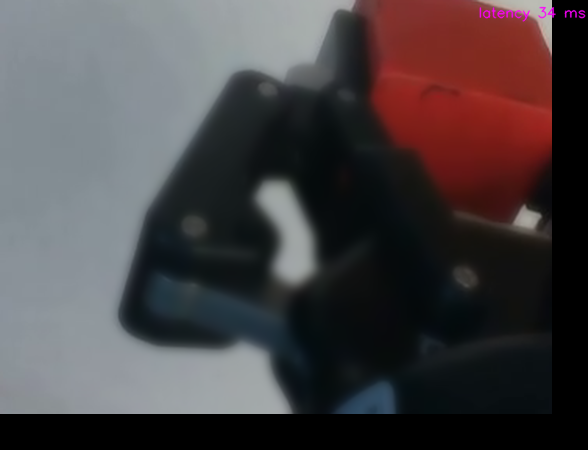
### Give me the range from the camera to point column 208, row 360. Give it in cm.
64.8 cm

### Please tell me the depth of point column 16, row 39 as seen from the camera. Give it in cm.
49.4 cm

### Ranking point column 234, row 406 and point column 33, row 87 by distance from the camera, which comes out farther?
point column 234, row 406

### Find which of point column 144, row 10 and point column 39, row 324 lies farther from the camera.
point column 39, row 324

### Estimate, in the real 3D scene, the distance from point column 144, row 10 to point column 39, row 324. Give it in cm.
24.1 cm

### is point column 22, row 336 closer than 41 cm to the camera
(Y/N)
N

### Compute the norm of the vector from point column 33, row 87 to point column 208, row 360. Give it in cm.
23.1 cm

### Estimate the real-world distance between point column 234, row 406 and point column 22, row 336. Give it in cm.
15.5 cm

